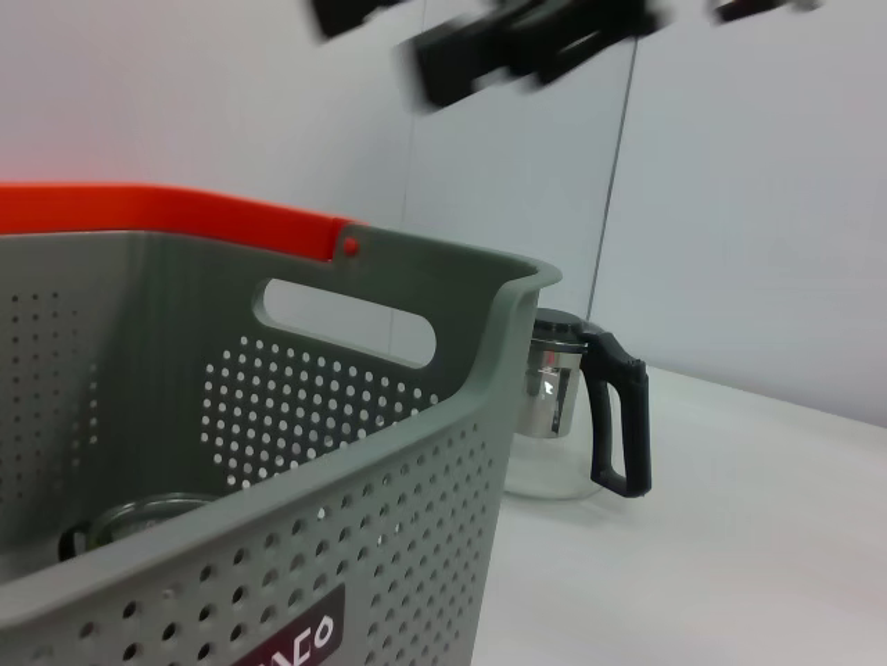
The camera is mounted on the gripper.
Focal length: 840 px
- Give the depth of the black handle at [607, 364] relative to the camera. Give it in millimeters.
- Somewhere near 556 mm.
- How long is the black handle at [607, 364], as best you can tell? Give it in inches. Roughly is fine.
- Around 4 in long.
